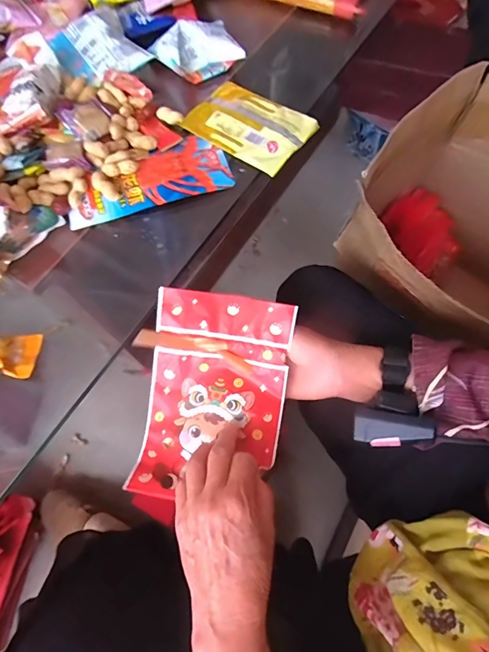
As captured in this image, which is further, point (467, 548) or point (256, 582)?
point (467, 548)

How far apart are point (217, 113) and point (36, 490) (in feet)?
2.521

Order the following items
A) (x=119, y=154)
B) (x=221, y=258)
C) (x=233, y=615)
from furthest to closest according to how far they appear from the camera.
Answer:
(x=221, y=258)
(x=119, y=154)
(x=233, y=615)

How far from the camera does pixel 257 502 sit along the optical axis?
32.1cm

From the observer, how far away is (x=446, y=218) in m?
0.810

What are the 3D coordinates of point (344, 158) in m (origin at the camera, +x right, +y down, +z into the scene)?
(0.262, -0.438, 0.983)

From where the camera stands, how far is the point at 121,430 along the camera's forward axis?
850 millimetres

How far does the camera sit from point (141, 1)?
55.7cm

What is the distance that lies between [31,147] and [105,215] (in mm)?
123

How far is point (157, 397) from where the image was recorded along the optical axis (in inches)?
16.57

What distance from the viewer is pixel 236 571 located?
0.933 ft

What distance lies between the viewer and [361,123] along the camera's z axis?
897 millimetres

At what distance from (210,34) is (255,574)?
59.4 cm

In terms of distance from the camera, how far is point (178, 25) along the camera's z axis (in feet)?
1.580

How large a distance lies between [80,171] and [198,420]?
1.046 ft

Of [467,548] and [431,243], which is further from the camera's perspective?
[431,243]

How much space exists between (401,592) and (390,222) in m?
0.622

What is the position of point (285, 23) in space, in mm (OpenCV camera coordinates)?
(63, -464, 577)

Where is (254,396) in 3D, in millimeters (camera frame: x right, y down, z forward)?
(11, 76, 407)

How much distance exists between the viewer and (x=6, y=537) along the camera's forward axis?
0.672 metres

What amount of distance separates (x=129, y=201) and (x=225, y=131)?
6.02 inches

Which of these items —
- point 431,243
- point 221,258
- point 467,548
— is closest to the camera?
point 467,548

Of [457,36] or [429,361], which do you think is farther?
[457,36]
